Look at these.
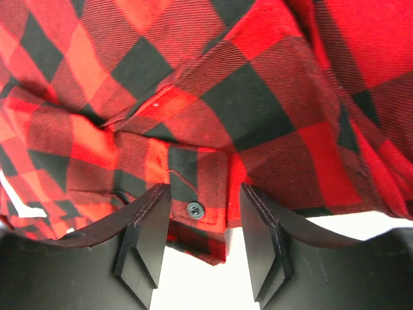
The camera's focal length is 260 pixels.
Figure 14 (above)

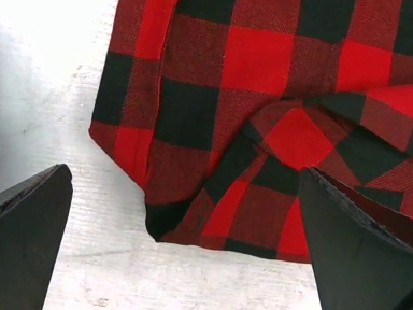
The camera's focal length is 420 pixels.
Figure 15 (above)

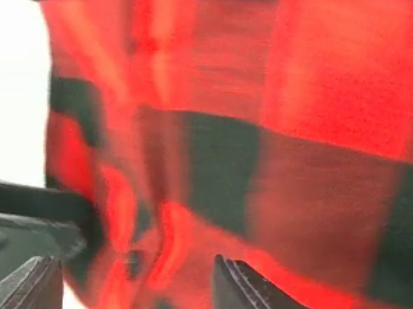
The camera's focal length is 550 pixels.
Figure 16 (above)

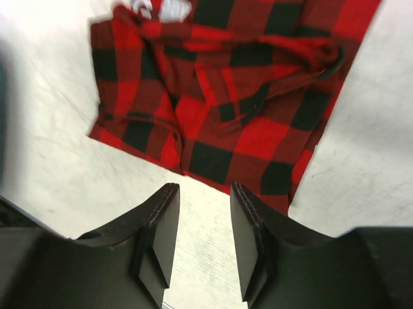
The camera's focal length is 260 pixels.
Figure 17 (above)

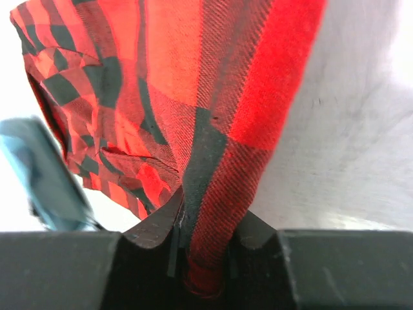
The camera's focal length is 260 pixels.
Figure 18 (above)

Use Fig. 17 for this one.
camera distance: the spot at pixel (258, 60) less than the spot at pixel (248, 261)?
no
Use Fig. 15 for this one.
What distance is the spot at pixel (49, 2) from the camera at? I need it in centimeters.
24.3 centimeters
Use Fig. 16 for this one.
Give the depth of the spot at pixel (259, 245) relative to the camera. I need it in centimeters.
19.0 centimeters
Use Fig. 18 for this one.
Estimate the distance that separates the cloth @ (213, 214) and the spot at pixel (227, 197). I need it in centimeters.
0.7 centimeters
